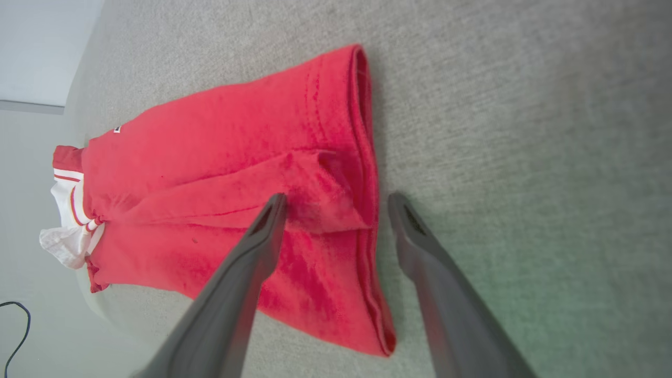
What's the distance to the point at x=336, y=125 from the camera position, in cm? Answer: 9.7 cm
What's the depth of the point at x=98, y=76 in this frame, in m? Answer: 0.302 m
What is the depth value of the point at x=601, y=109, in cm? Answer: 6.6 cm
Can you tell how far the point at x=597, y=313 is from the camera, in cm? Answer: 7.1 cm
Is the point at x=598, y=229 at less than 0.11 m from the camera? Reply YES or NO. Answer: YES
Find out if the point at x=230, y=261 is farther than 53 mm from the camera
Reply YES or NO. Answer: YES
